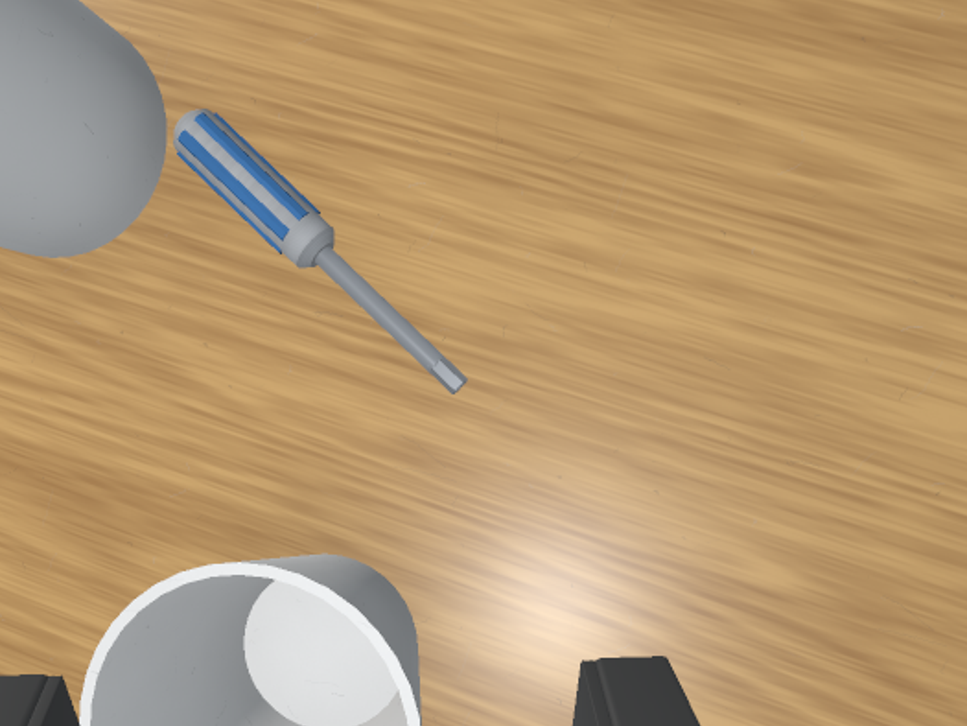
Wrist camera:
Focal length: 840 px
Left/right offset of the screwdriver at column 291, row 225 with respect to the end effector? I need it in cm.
left: 2.2
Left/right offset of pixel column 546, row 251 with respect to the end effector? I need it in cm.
right: 5.5
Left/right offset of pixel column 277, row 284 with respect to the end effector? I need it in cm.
left: 2.9
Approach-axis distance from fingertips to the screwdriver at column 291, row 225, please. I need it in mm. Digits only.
181
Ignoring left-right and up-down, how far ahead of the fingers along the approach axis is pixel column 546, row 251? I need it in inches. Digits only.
7.1
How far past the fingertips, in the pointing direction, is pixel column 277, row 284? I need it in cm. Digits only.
19.0
